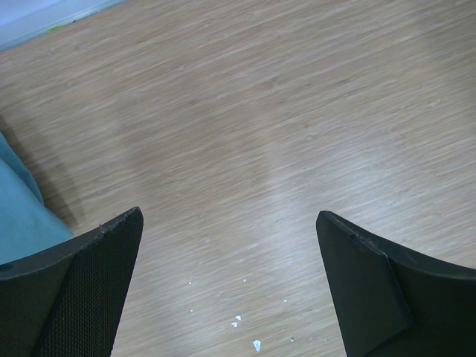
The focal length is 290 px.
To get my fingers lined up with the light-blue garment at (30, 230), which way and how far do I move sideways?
left: 22.6 cm
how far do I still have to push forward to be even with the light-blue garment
roughly 8.2 cm
